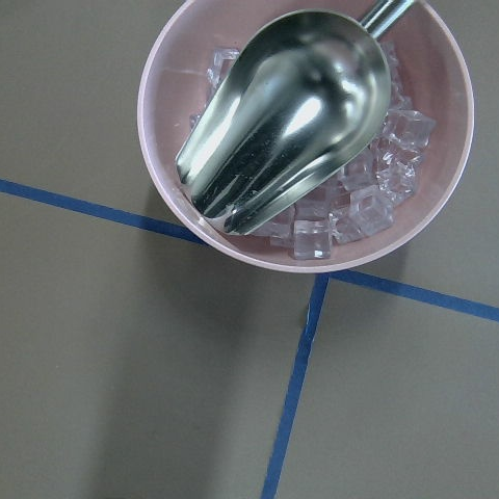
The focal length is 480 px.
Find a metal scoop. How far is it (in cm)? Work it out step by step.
Pixel: (300, 103)
Opposite edges: (236, 62), (365, 146)
Size in pixels = sqrt((365 - 236)^2 + (146 - 62)^2) = 154 px
Actual size ≈ 9.6 cm
Depth = focal length * actual size / size in pixels = 480 * 9.6 / 154 = 29.9 cm
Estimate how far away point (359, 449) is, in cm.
35.1
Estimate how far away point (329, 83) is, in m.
0.30
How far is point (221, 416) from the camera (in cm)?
35.8
